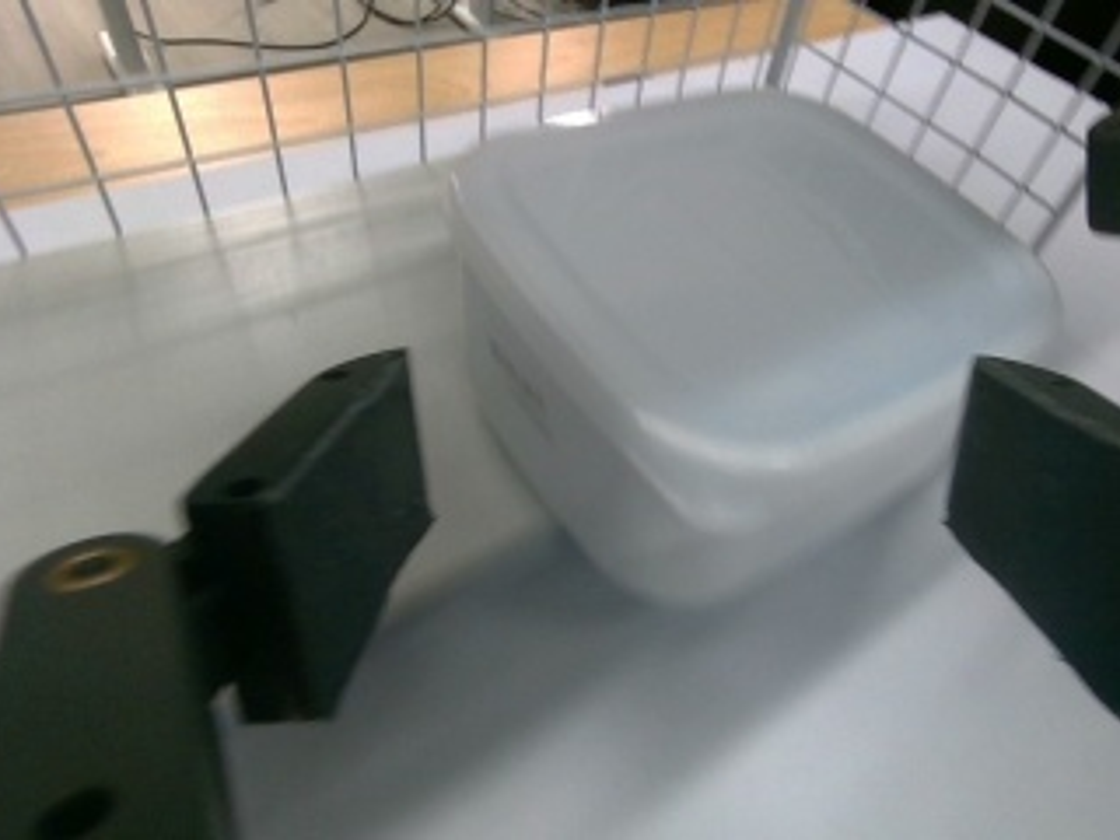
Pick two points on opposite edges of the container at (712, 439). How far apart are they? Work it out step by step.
Real size ≈ 13.4 cm
Edges: (504, 447), (917, 172)
Apparent size = √((917 − 504)² + (447 − 172)²) = 496 px
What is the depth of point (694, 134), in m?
0.205
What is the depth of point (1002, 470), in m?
0.095
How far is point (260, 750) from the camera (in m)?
0.160
